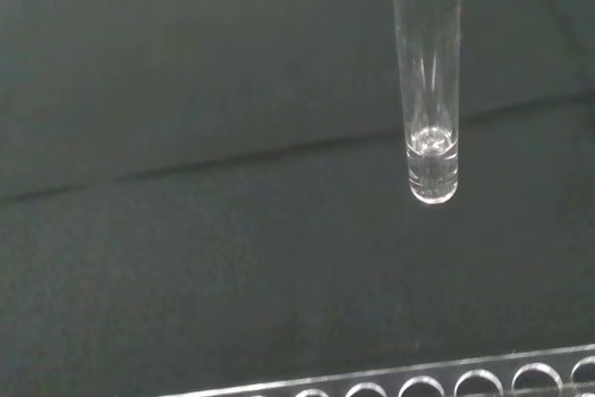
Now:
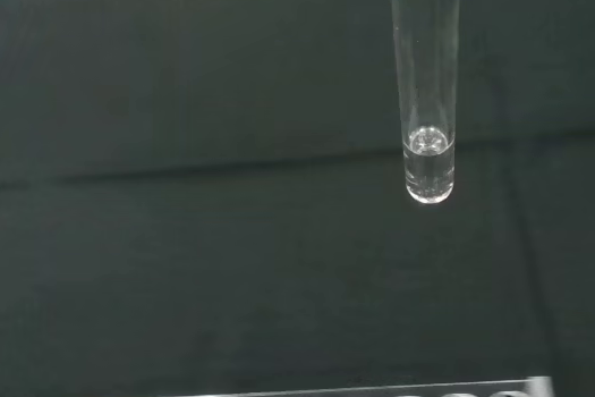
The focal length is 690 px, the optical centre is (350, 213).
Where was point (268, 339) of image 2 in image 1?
[358, 322]
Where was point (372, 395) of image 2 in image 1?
[493, 366]
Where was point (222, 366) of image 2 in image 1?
[313, 354]
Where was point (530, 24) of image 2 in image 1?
out of view
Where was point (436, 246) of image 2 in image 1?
[529, 210]
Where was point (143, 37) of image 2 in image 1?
[189, 31]
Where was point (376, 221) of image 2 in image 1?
[459, 190]
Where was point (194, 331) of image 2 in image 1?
[278, 320]
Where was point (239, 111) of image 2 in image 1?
[297, 93]
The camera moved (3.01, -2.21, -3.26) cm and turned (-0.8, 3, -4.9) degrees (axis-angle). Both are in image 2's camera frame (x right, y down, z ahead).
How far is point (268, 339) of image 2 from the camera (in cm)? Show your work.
Match in image 1: (358, 322)
Lens distortion: small
With the camera's turn undone = (358, 322) rotated by (0.8, -3, 4.9) degrees = (313, 311)
Shift in x = 313 − 268 = 45 px
Pixels from centre = 313 − 350 = -37 px
Depth = (focal length × move right − pixels from centre × move ahead) / shift = (690 × 3.01 − (-37) × (-3.26)) / 45 = (2076.9 − 120.62) / 45 = 1956.28 / 45 = 43.5 cm
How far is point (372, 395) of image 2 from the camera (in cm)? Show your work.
Match in image 1: (493, 366)
Lens distortion: small
With the camera's turn undone = (493, 366) rotated by (0.8, -3, 4.9) degrees = (442, 365)
Shift in x = 442 − 372 = 70 px
Pixels from centre = 442 − 350 = 92 px
Depth = (focal length × move right − pixels from centre × move ahead) / shift = (690 × 3.01 − 92 × (-3.26)) / 70 = (2076.9 − (-299.92)) / 70 = 2376.82 / 70 = 34.0 cm
